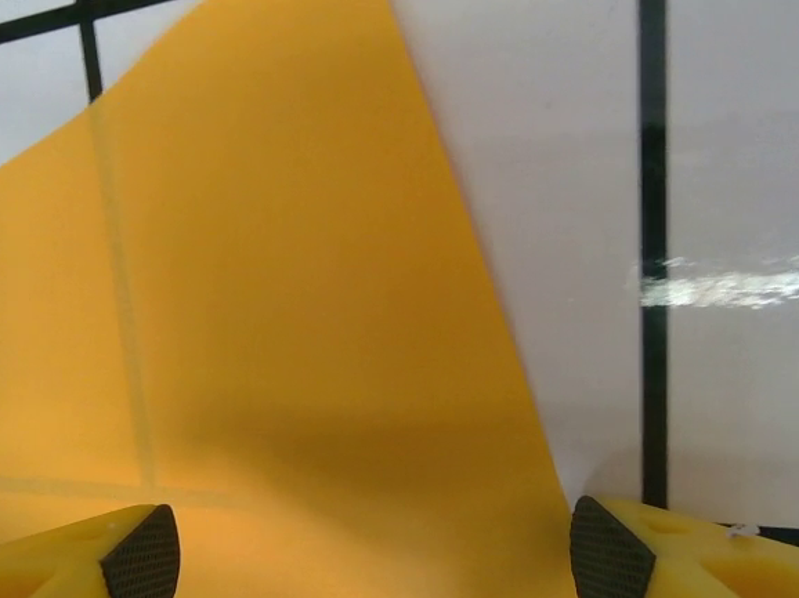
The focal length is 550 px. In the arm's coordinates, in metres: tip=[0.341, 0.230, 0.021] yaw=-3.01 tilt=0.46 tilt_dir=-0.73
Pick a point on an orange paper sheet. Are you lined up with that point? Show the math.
Orange paper sheet: at (214, 305)
Spot straight below the gripper: (388, 505)
Gap right in the picture ≈ -0.033 m
Gap up in the picture ≈ 0.038 m
Picture right, in the arm's axes = (cos(yaw), sin(yaw)) = (cos(-3.01), sin(-3.01)) = (-0.991, -0.131)
Picture up, in the arm's axes = (-sin(yaw), cos(yaw)) = (0.131, -0.991)
Move = gap right * picture right + gap up * picture up = -0.033 * (-0.991, -0.131) + 0.038 * (0.131, -0.991) = (0.038, -0.033) m
Goal = tip + move = (0.341, 0.230) + (0.038, -0.033) = (0.379, 0.197) m
Distance to move = sqrt(0.038^2 + (-0.033)^2) = 0.050 m
Lined up (within 0.02 m)? 0.050 >= 0.02, so no
